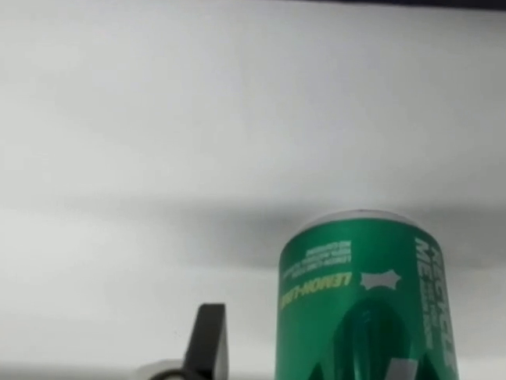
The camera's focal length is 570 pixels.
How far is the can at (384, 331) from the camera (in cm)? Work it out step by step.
True size ≈ 5.7 cm
Endpoints: (276, 340), (451, 326)
Apparent size = √((451 − 276)² + (340 − 326)²) = 176 px
Distance from the camera = focal length × true size / apparent size = 570 × 5.7 / 176 = 18.5 cm
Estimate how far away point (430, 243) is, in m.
0.196
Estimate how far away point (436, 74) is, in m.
0.142
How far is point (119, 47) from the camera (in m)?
0.138
